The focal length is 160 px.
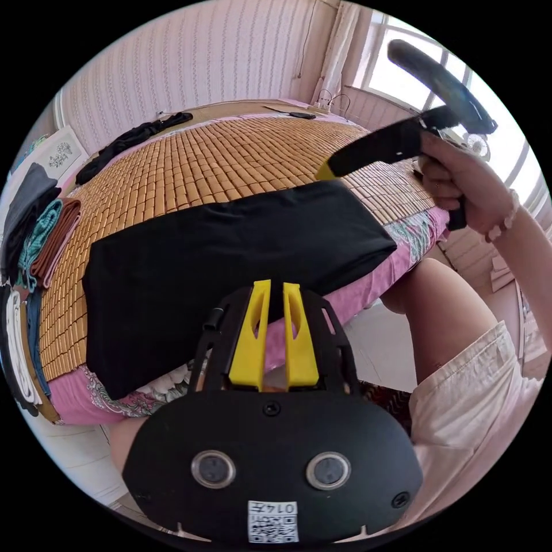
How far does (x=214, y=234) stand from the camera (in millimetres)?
240

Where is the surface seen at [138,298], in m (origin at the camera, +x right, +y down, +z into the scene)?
(-0.204, 0.025, 0.183)

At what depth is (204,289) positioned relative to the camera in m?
0.20

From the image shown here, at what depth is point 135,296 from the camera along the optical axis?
0.601 feet

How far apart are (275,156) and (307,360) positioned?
1.736 ft

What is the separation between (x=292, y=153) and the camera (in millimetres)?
424

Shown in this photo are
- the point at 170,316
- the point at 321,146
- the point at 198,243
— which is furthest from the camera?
the point at 321,146

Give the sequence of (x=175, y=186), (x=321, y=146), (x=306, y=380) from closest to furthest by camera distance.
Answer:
(x=306, y=380) < (x=175, y=186) < (x=321, y=146)

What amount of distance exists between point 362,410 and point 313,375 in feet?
0.08

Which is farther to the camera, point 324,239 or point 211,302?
point 324,239

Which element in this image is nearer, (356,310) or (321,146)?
(356,310)

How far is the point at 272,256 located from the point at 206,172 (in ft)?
1.02

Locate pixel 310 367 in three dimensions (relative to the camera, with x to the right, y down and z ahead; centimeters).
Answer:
(1.4, 3.8, 6.5)

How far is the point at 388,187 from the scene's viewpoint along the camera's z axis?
40.0cm

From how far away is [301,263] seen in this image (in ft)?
0.77

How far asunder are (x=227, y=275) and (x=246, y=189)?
21.0 cm

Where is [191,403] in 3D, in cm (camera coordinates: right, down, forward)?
(-3.1, 4.4, 4.4)

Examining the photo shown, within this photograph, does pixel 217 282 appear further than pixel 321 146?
No

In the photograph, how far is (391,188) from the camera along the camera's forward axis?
15.88 inches

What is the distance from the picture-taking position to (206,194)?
0.953 feet

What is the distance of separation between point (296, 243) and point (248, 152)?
394mm

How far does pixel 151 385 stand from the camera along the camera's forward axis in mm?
157

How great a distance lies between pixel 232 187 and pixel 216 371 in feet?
1.16
